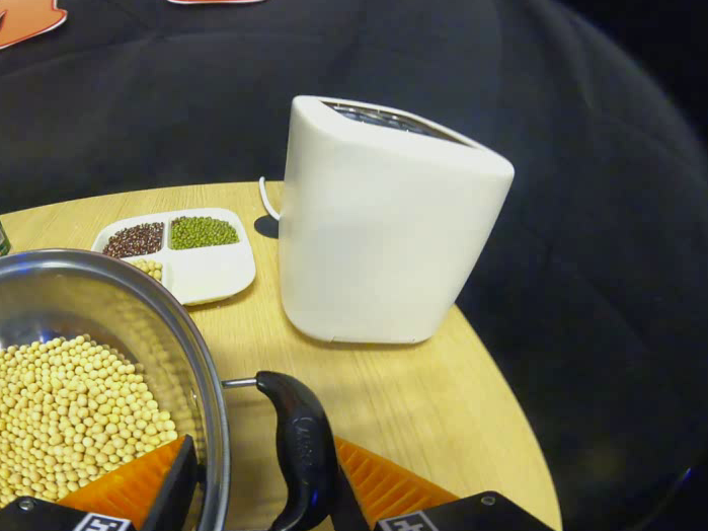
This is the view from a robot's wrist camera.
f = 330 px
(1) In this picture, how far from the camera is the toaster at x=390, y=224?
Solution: The toaster at x=390, y=224 sits about 17.1 cm away.
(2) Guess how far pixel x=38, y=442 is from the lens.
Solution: 8.7 cm, roughly.
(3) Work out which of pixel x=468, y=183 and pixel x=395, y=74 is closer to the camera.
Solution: Should be pixel x=468, y=183.
